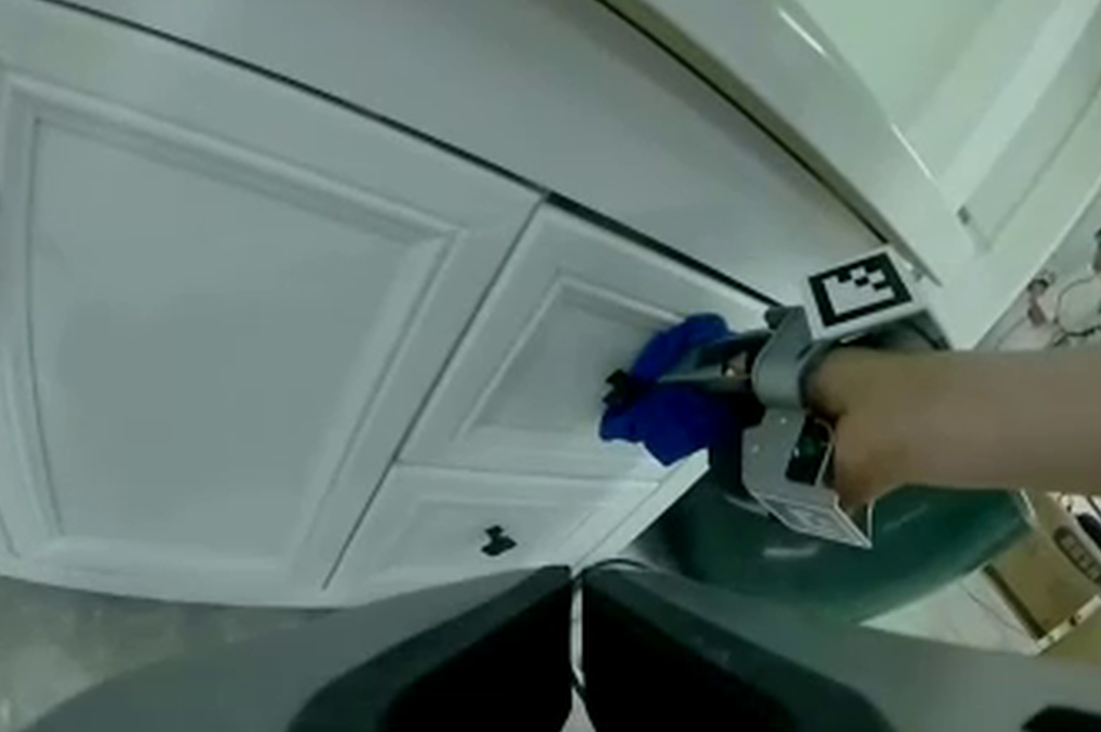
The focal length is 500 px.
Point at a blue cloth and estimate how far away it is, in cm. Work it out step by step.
Location: (676, 420)
Endpoints: (657, 332), (677, 461)
Span in the image = sqrt((677 - 657)^2 + (461 - 332)^2) = 131 px
Actual span: about 9.0 cm
Depth = focal length * actual span / span in the image = 500 * 9.0 / 131 = 34.4 cm
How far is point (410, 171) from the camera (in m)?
0.21
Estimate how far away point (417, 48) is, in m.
0.18
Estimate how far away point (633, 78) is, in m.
0.22
